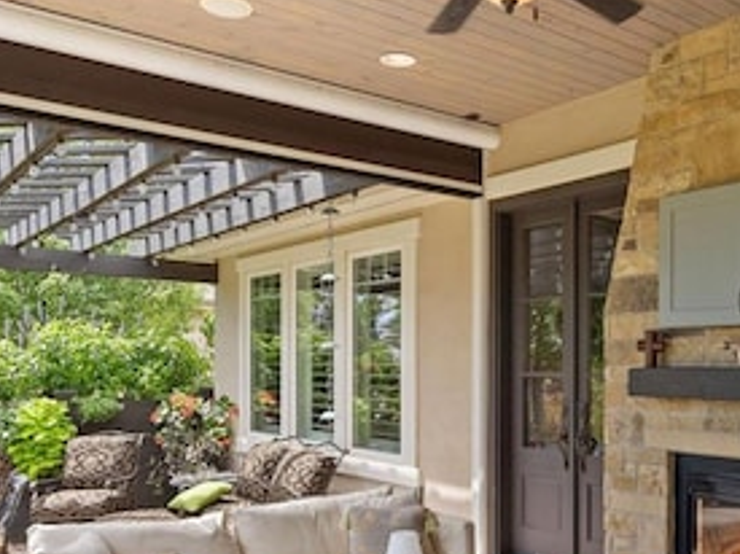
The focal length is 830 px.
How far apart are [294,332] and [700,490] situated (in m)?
5.07

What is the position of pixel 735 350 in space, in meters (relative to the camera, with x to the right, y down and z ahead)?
(1.68, 0.33, 3.58)

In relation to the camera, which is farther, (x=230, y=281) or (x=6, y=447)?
(x=230, y=281)

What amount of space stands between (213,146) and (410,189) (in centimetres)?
158

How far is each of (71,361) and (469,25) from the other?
687 centimetres

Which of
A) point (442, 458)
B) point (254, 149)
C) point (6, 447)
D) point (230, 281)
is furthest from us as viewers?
point (230, 281)

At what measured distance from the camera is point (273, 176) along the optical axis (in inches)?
231

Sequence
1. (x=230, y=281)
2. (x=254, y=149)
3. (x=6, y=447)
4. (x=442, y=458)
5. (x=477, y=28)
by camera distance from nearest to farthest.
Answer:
(x=477, y=28) → (x=254, y=149) → (x=442, y=458) → (x=6, y=447) → (x=230, y=281)

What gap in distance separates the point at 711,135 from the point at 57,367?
7492mm

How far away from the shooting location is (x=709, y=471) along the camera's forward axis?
12.3ft

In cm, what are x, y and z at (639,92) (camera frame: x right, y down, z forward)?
(151, -102, 460)

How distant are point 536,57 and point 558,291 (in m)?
1.49

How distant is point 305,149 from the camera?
4.97 meters

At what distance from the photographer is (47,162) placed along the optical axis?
6.52 meters

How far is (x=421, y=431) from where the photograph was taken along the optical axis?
620cm

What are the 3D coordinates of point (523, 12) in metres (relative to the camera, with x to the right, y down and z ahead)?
(0.70, -1.17, 3.80)

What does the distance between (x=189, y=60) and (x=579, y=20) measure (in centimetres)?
192

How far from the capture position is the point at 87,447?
7.07 metres

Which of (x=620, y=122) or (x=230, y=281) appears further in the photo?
(x=230, y=281)

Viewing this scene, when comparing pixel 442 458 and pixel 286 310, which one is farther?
pixel 286 310

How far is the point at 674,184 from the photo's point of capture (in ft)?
13.1

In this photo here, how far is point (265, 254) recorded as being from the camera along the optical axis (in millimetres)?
8976

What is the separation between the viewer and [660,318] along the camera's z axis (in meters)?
3.95
